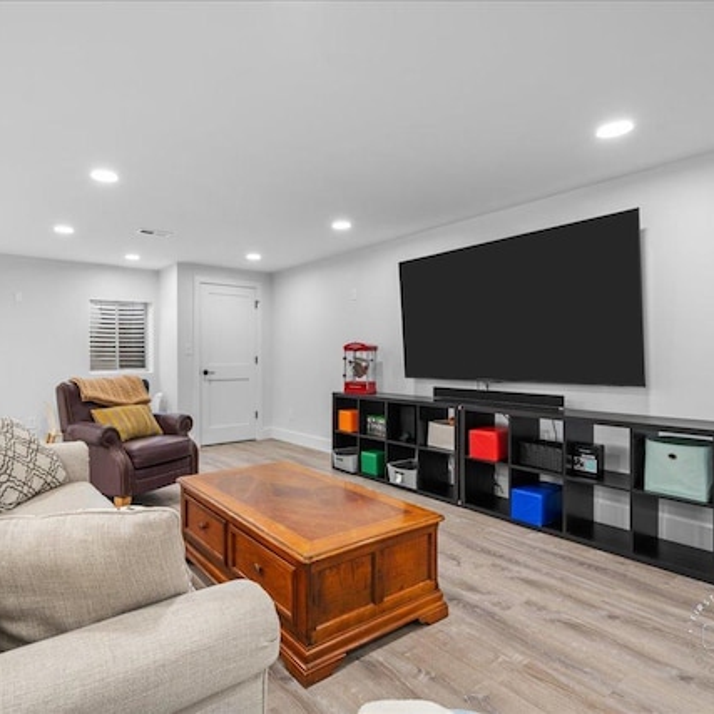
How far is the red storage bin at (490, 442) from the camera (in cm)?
343.0
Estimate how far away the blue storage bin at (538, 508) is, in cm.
316.0
